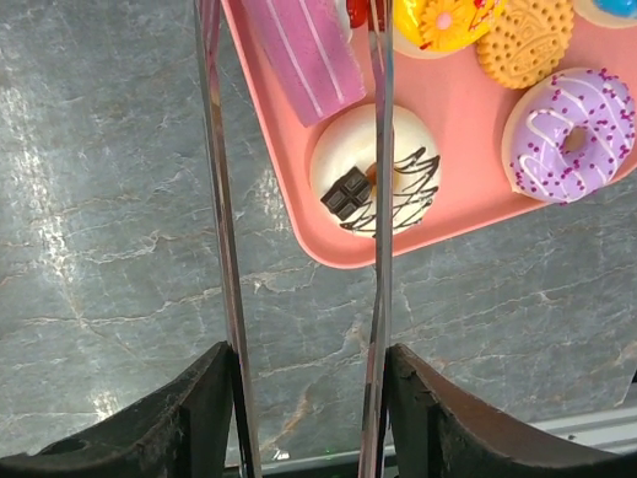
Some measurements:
If this image were projected onto a thin translucent screen, which side of the purple donut located at (x=572, y=134) would the pink cake located at (x=302, y=33) seem to be on, right or left, to someone standing beside the projector?
1) left
2) right
1
If one person said the purple donut located at (x=572, y=134) is left of the pink cake located at (x=302, y=33) and another said the pink cake located at (x=302, y=33) is left of the purple donut located at (x=572, y=134), which claim would be right, the second claim or the first claim?
1) the second claim
2) the first claim
1
